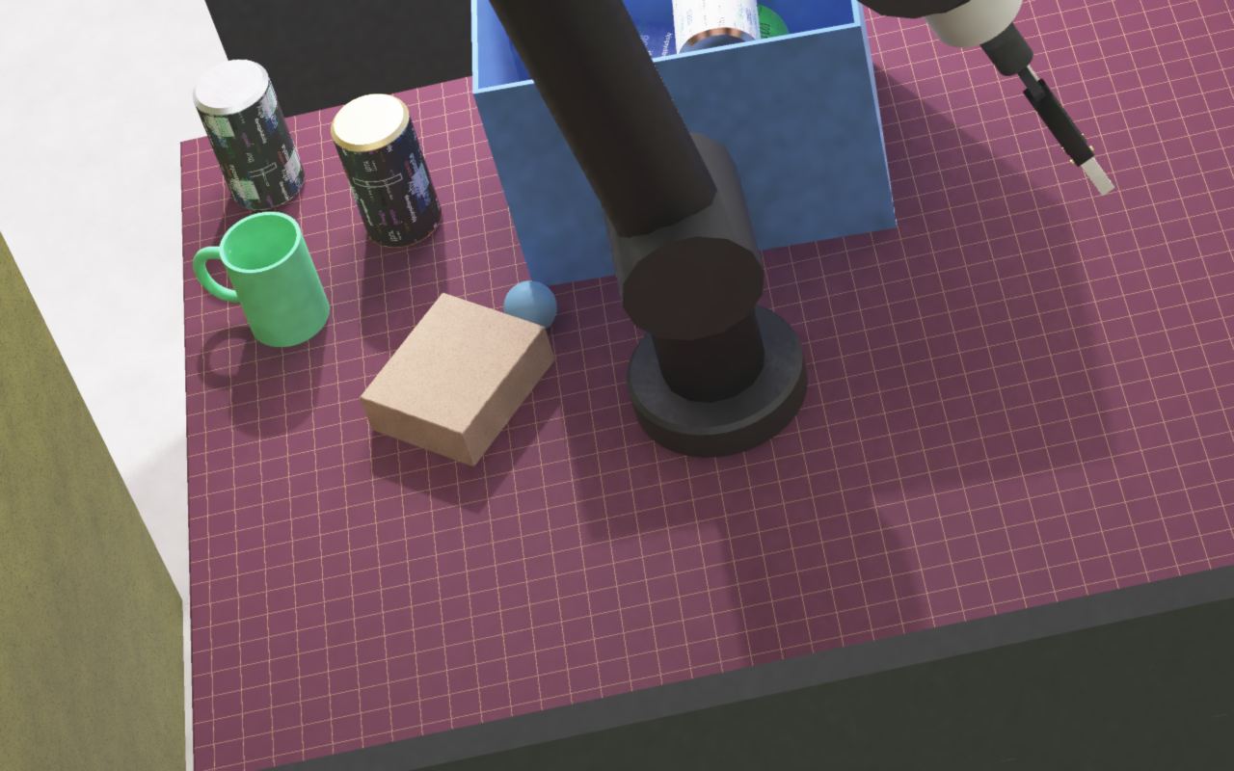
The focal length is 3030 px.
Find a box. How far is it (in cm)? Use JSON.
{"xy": [458, 379], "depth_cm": 237.4}
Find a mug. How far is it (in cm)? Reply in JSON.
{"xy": [269, 279], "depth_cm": 243.4}
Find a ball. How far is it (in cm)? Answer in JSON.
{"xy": [531, 303], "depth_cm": 241.7}
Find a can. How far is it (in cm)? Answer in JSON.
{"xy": [387, 171], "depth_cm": 247.4}
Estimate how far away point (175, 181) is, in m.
3.602
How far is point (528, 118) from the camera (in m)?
2.342
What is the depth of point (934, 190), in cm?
246.7
